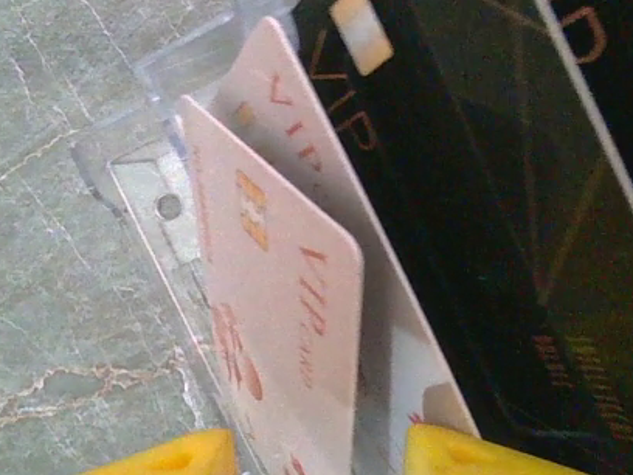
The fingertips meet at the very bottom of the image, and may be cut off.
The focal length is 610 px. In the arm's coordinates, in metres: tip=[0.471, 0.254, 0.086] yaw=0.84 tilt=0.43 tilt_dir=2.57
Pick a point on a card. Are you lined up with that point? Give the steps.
Card: at (283, 267)
Where the gripper would land: (319, 442)
Gap right in the image ~ -0.004 m
Gap up in the image ~ 0.029 m
Image right, in the arm's axes = (cos(yaw), sin(yaw)) = (cos(0.84), sin(0.84)) = (0.667, 0.745)
Image up, in the arm's axes = (-sin(yaw), cos(yaw)) = (-0.745, 0.667)
Move = gap right * image right + gap up * image up = -0.004 * (0.667, 0.745) + 0.029 * (-0.745, 0.667) = (-0.024, 0.016) m
Goal = tip + move = (0.471, 0.254) + (-0.024, 0.016) = (0.447, 0.270) m
Distance to move = sqrt((-0.024)**2 + 0.016**2) = 0.029 m
Lined up (within 0.02 m)? 0.029 >= 0.02, so no
